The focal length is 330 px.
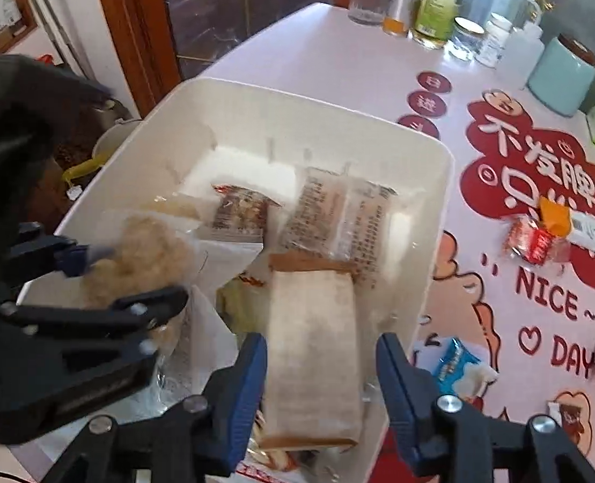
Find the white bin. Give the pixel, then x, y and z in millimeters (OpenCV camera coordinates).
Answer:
(433, 230), at (88, -8, 202)

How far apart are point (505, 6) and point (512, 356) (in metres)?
0.60

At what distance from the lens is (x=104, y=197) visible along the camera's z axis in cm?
22.3

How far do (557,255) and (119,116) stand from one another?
1.47 metres

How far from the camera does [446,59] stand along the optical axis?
1.509 ft

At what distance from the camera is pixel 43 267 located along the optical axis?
0.14m

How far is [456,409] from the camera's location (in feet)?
0.22

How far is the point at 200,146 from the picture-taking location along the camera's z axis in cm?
32.1

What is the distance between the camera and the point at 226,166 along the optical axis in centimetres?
32.4

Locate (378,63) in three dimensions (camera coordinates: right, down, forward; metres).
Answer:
(0.117, -0.270, 0.433)

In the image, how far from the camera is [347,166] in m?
0.29

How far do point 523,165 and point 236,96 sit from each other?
352 mm

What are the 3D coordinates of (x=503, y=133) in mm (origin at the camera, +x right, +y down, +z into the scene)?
(279, -153, 370)

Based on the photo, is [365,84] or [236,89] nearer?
[236,89]

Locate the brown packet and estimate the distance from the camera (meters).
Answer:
[312, 359], 0.189 meters

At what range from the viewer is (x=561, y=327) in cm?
24.1

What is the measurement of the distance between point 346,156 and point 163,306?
19.9 cm

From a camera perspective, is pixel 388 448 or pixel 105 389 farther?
pixel 388 448

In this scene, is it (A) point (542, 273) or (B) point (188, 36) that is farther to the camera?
(B) point (188, 36)
